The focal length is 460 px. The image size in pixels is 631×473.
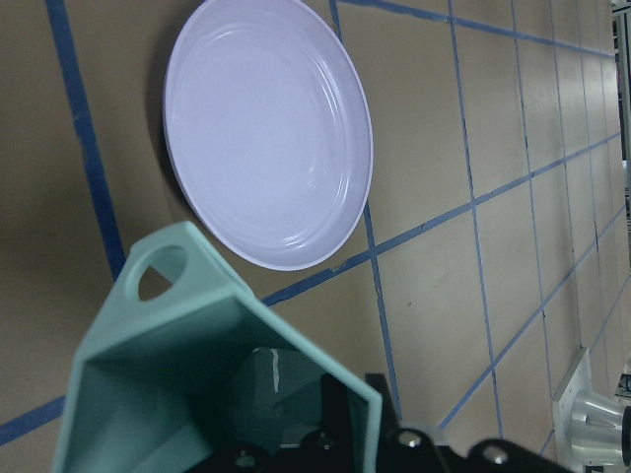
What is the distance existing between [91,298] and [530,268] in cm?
74.1

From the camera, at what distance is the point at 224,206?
1.004 feet

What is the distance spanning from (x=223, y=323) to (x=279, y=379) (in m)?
0.067

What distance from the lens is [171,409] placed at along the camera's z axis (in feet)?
0.540

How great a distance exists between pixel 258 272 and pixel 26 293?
151 mm

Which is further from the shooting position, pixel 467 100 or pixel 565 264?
pixel 565 264

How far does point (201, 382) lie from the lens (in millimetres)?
183

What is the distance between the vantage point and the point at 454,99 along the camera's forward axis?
0.586 m

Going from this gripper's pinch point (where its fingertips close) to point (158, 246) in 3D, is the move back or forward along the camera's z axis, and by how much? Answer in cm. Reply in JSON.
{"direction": "forward", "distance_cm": 4.8}

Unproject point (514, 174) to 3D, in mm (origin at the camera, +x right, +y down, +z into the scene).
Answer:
(320, -104, 747)

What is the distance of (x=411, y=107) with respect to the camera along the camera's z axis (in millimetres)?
507

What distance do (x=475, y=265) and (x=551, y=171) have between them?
40.7 centimetres

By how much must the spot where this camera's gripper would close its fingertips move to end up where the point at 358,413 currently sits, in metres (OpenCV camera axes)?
(0.000, -0.004, -0.022)

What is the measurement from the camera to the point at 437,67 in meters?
0.552

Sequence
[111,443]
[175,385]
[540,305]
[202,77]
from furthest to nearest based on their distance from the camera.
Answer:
[540,305]
[202,77]
[175,385]
[111,443]

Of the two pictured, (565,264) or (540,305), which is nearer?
(540,305)

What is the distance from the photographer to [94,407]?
4.94 inches

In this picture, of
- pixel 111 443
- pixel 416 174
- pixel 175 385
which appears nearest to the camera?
pixel 111 443

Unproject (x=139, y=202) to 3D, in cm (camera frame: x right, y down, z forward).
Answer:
(-10.6, -2.1, 27.2)

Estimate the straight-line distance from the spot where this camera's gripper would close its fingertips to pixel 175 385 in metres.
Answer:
0.065

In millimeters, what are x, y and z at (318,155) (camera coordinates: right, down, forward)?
(1, -69, 380)

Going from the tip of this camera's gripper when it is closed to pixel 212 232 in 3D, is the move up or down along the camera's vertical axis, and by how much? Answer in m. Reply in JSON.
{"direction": "up", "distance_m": 0.061}

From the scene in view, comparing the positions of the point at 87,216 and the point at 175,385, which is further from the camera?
the point at 87,216

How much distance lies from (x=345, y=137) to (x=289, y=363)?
248 mm

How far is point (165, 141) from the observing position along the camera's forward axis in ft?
0.932

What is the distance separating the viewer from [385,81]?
0.469 metres

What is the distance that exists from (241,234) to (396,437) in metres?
0.218
